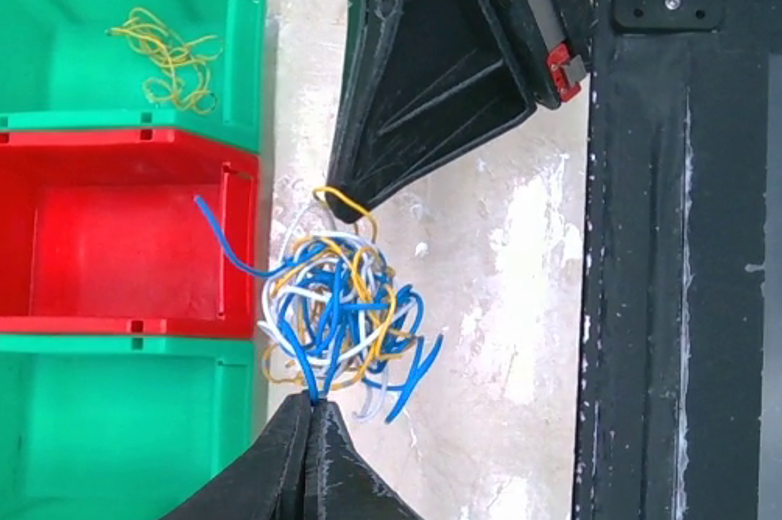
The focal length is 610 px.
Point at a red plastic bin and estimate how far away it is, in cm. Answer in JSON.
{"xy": [77, 232], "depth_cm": 42.9}
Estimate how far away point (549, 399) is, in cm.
39.8
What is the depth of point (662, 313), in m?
0.393
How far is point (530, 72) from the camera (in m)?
0.199
